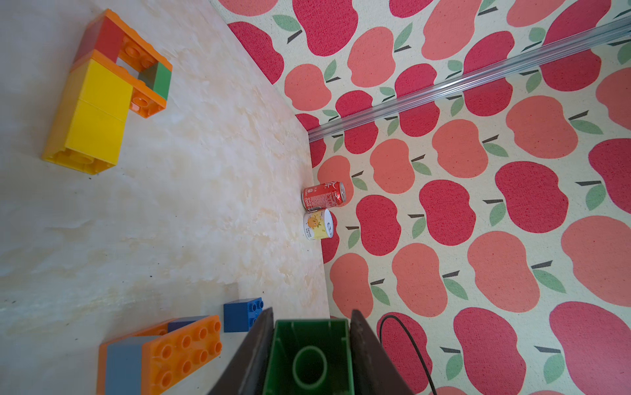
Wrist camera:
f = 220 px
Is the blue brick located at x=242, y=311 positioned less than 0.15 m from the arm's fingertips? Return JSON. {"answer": false}
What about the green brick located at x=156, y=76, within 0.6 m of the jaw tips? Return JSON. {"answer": true}
